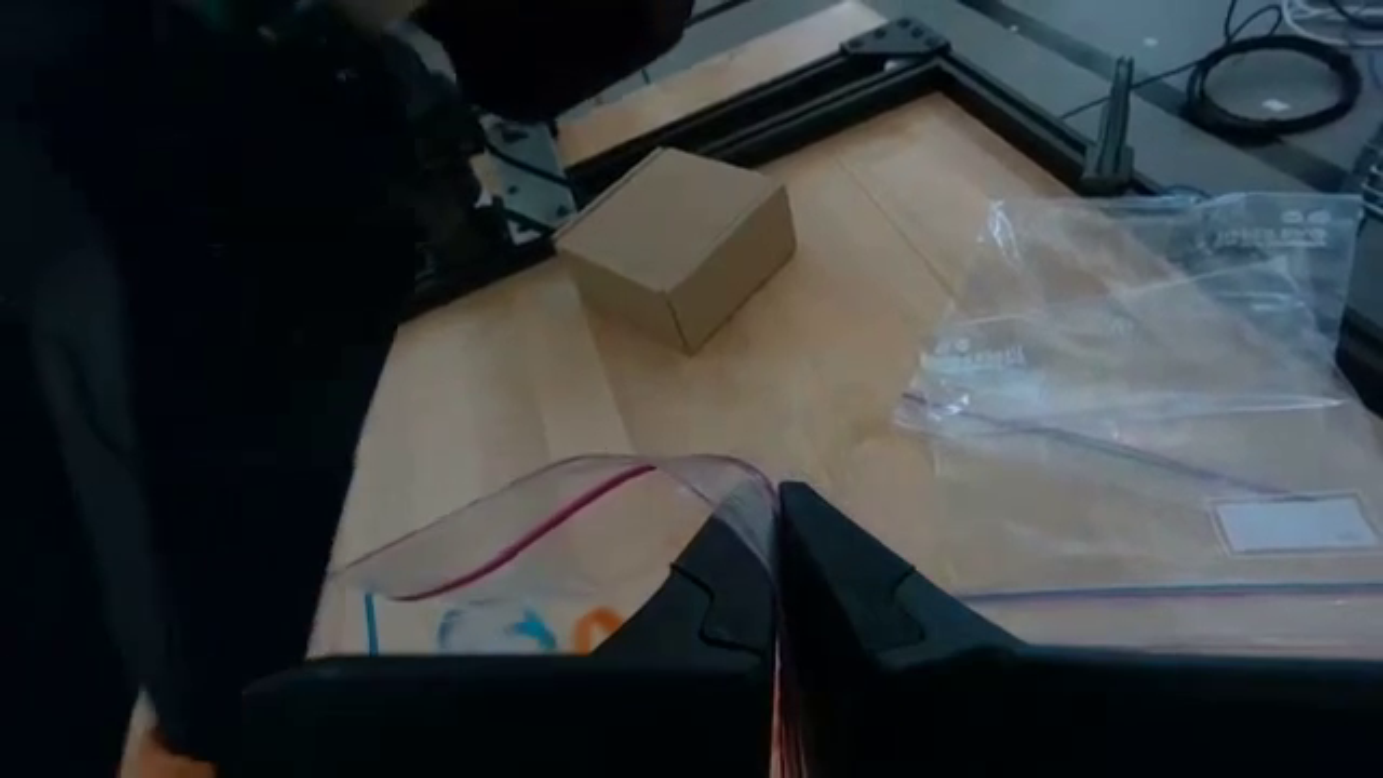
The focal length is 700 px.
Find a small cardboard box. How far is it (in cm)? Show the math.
Pixel: (679, 240)
Edge pixels: (606, 312), (750, 172)
Span in pixels = sqrt((750 - 606)^2 + (312 - 172)^2) = 201 px
Real span: about 12.2 cm
Distance from the camera = focal length * real span / span in pixels = 700 * 12.2 / 201 = 42.5 cm
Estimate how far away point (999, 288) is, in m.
0.382
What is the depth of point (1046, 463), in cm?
31.4
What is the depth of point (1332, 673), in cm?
3.4
